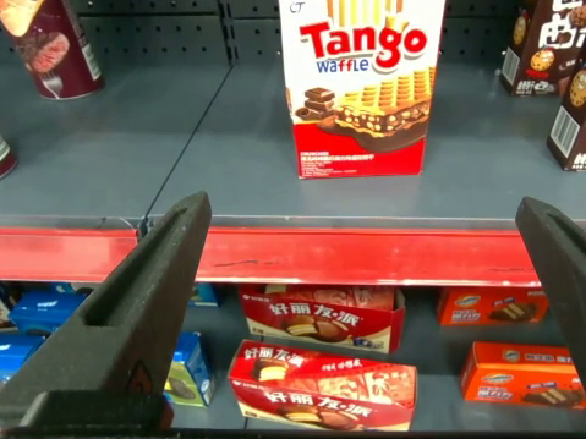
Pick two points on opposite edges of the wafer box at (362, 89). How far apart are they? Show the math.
Real size ≈ 11.0 cm
Endpoints: (286, 89), (433, 89)
Apparent size = 433 - 286 = 147 px
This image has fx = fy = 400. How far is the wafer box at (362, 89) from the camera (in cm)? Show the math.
Distance from the camera = focal length · real size / apparent size = 400 · 11.0 / 147 = 29.9 cm
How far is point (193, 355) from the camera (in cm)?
54.2
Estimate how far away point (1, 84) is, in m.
0.46
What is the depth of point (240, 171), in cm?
34.2
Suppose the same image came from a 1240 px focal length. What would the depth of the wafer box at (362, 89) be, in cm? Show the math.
Distance from the camera = focal length · real size / apparent size = 1240 · 11.0 / 147 = 92.8 cm
